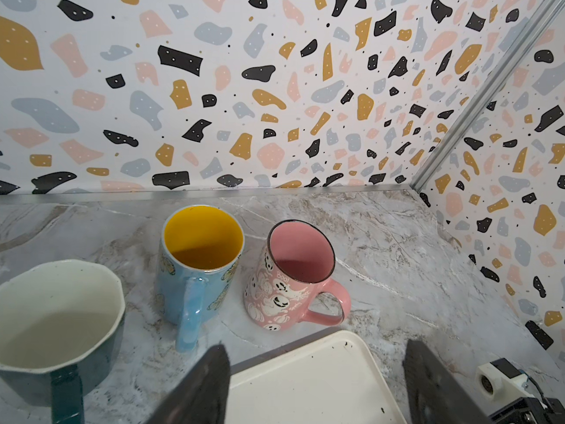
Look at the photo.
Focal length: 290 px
How much is the width of the blue mug located at [203, 241]? Roughly is fine. 7 cm
